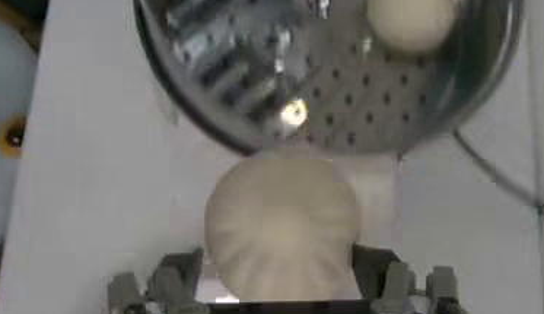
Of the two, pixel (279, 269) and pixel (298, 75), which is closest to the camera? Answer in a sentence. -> The closer one is pixel (279, 269).
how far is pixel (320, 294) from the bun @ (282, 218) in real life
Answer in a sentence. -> My estimate is 4.0cm.
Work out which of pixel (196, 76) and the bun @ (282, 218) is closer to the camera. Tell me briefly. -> The bun @ (282, 218), it seems.
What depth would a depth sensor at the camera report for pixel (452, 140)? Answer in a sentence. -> The depth is 58.3cm.
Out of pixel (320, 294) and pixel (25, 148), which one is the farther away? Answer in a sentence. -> The more distant is pixel (25, 148).
